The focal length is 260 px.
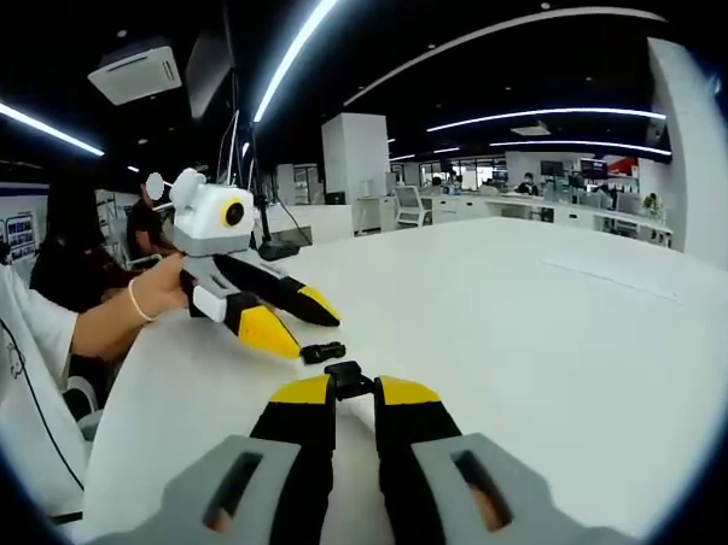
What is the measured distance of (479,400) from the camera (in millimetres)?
128

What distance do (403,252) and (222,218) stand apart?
34.1 cm

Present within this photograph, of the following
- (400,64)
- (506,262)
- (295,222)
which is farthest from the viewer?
(400,64)

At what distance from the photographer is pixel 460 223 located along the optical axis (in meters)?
0.774

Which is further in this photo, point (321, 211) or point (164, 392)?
point (321, 211)

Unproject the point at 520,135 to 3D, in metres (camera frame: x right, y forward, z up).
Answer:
(3.676, 4.467, 3.158)

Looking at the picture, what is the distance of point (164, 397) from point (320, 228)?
2.020 meters

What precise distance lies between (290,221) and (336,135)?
353.6cm

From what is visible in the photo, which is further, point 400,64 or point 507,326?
point 400,64

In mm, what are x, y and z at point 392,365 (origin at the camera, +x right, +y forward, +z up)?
(21, 173, -67)

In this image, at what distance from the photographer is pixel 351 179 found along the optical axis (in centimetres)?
467.6

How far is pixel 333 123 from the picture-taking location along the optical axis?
460.7 cm

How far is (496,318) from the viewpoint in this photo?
21.4 centimetres

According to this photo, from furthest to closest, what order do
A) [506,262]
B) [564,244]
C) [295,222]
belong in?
1. [295,222]
2. [564,244]
3. [506,262]

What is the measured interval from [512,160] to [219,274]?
6.533 meters

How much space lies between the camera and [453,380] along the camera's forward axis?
15.0 centimetres

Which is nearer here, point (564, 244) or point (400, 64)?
point (564, 244)

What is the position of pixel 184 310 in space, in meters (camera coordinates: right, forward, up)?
(-0.244, 0.282, -0.053)

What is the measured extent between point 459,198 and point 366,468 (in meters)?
2.977

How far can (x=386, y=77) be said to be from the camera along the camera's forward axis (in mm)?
3065

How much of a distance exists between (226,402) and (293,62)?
3.477 m

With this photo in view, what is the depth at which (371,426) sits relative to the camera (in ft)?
0.400

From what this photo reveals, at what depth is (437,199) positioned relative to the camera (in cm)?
298.5
